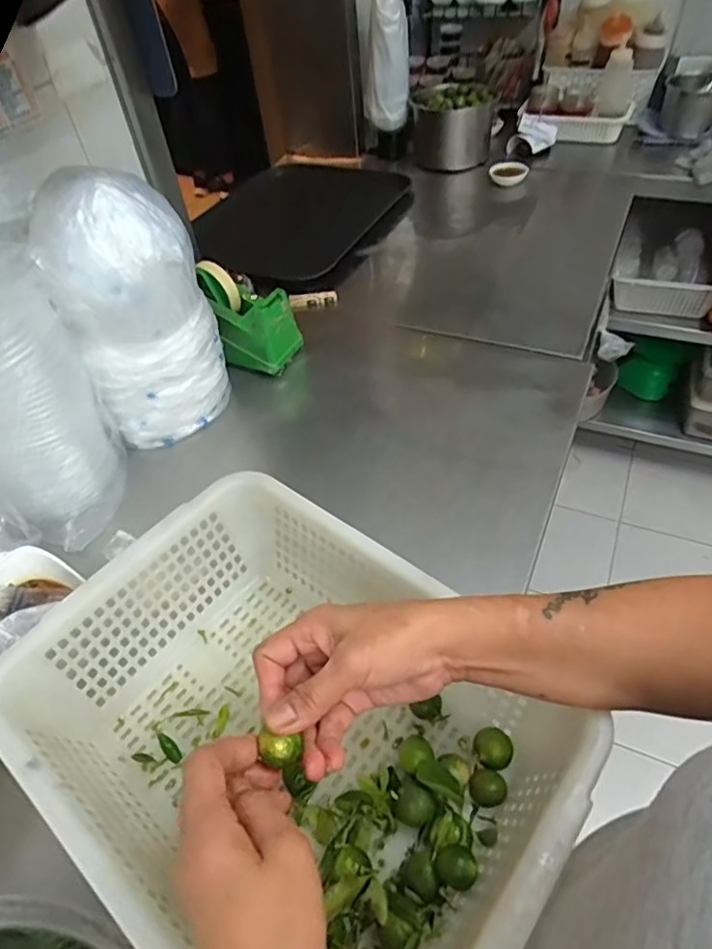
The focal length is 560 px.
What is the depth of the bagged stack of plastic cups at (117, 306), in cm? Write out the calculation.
Edge pixels: (66, 168), (198, 431)
True span: about 32.2 cm
Apparent span = sqrt((198 - 66)^2 + (431 - 168)^2) = 294 px
Distance = focal length * true span / apparent span = 560 * 32.2 / 294 = 61.3 cm
